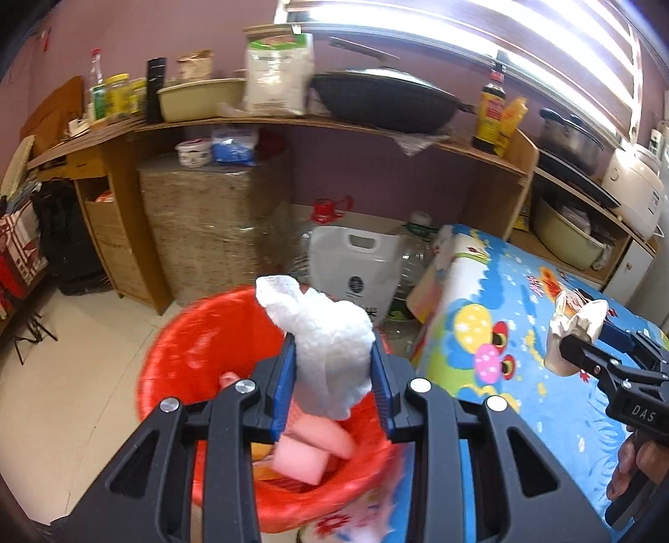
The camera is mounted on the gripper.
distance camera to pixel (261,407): 0.070 m
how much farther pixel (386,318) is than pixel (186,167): 0.259 m
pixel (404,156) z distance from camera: 0.715 m
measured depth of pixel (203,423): 0.061 m
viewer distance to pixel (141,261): 0.700 m
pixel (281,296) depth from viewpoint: 0.126 m
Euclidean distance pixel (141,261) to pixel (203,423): 0.888 m
